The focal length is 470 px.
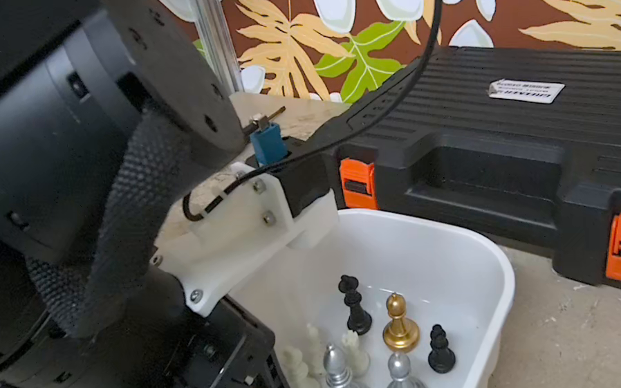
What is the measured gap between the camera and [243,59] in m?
0.883

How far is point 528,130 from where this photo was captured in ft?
1.190

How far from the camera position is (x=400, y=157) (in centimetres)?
38.2

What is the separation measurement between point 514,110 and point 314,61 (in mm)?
431

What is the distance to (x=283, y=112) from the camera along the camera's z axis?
74.1 centimetres

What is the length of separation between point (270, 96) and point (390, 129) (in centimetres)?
42.8

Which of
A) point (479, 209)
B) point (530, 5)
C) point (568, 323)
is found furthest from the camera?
point (530, 5)

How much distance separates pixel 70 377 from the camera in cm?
17.4

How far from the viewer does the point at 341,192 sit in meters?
0.435

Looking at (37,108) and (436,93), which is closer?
(37,108)

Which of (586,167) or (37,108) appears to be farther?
(586,167)

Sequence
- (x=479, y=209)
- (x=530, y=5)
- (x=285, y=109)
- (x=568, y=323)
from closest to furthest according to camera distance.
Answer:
1. (x=568, y=323)
2. (x=479, y=209)
3. (x=530, y=5)
4. (x=285, y=109)

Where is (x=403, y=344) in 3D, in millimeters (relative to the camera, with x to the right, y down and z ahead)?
(65, 95, 309)

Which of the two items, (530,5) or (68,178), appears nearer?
(68,178)

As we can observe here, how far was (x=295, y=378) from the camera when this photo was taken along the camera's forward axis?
29.3 cm

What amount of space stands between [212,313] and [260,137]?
7.8cm

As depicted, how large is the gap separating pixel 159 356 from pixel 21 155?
3.83 inches

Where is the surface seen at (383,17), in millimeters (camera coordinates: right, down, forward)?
(106, -230, 647)

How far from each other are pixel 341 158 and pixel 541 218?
0.590ft

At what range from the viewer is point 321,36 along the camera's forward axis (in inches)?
29.04

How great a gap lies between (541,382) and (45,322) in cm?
26.1

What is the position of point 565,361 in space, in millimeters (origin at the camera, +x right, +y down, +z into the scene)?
(162, 98, 278)

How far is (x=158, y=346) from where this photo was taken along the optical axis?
0.192m
